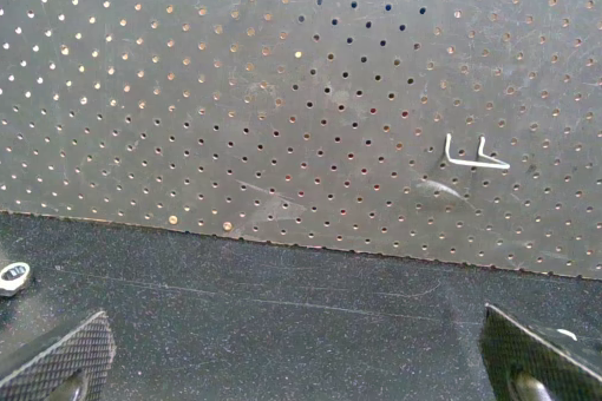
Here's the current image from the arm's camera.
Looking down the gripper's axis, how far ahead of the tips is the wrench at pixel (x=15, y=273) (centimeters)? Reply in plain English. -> The fingertips would draw level with the wrench at pixel (x=15, y=273) after a forward move of 16 centimeters.
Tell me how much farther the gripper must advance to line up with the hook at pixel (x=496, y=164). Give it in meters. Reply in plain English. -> Projected onto the approach axis, the distance from the fingertips to the hook at pixel (x=496, y=164) comes to 0.23 meters.
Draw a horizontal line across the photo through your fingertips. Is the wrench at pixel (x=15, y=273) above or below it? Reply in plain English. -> The wrench at pixel (x=15, y=273) appears above the fingertips in the photo.
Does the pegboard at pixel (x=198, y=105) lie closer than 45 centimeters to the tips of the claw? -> Yep.
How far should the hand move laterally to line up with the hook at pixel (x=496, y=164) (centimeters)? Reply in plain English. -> The lateral offset of the hook at pixel (x=496, y=164) from the gripper fingertips is 16 centimeters to the right.
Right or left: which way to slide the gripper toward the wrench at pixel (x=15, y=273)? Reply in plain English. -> From the hand's current position, the wrench at pixel (x=15, y=273) is to the left.
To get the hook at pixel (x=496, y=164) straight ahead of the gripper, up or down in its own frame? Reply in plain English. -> In the gripper's frame, the vertical direction toward the hook at pixel (x=496, y=164) is down.
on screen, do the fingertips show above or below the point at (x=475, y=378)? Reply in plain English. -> The fingertips appear above the point at (x=475, y=378) in the photo.
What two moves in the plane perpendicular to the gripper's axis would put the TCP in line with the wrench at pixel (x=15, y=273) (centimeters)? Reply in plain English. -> To line the gripper up with the wrench at pixel (x=15, y=273) in its own frame, it should move 23 centimeters to the left and 12 centimeters down.
